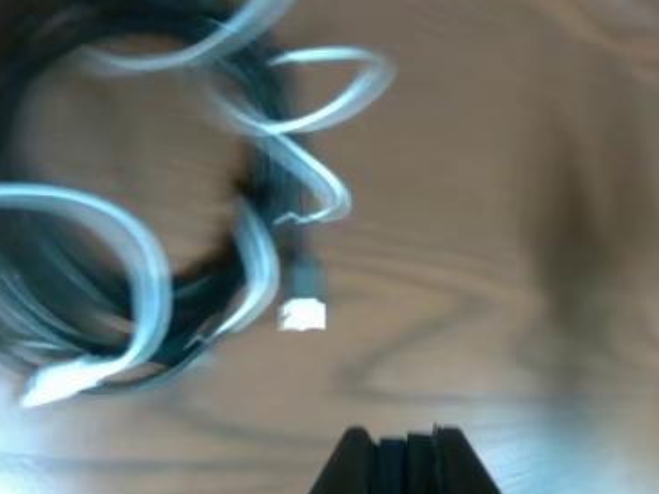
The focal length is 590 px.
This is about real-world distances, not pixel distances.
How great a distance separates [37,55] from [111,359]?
0.365ft

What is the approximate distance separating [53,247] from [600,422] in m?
0.421

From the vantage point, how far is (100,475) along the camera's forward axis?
241mm

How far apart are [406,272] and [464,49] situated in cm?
12.7

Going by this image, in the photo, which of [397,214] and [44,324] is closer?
[44,324]

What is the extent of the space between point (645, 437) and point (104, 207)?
1.657ft

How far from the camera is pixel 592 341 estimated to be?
0.432 m

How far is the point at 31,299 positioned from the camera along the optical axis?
21.9 cm

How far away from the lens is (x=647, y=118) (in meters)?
0.436

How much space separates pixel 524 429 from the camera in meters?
0.395

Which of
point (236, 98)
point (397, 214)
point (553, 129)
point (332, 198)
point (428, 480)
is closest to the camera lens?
point (428, 480)

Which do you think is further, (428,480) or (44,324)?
(44,324)

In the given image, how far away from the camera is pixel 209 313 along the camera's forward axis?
0.257 meters

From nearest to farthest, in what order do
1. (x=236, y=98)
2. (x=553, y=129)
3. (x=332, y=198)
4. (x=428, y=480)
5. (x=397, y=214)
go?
(x=428, y=480) < (x=236, y=98) < (x=332, y=198) < (x=397, y=214) < (x=553, y=129)

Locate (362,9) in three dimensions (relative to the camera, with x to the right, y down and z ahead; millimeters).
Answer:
(17, -112, 279)

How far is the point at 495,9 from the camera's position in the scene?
1.074ft

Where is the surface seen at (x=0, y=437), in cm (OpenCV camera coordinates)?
(-11.4, 6.7, 22.0)

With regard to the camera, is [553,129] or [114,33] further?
[553,129]

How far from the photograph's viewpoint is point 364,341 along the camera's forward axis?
0.305 m

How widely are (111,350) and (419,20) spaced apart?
21.1 centimetres

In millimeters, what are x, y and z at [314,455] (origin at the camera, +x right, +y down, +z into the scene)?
(-7, 105, 297)

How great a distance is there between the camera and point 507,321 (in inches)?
14.53

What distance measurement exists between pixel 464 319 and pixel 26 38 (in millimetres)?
254
